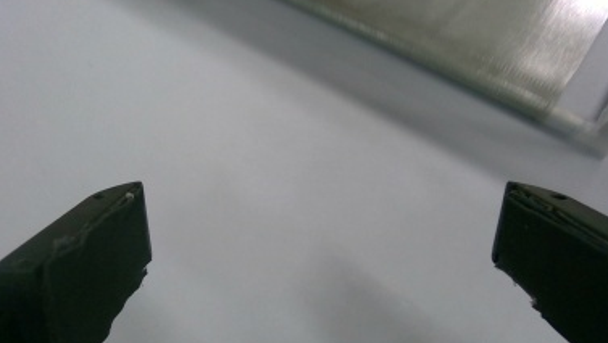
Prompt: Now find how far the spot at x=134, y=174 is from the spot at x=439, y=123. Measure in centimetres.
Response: 16.3 cm

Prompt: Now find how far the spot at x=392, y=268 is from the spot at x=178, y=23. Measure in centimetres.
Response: 20.9 cm

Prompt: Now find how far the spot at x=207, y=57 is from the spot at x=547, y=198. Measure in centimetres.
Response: 19.9 cm

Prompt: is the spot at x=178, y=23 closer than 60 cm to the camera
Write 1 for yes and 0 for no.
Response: 1

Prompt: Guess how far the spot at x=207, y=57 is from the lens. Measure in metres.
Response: 0.220 m

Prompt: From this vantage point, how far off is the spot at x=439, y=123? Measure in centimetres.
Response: 19.2 cm

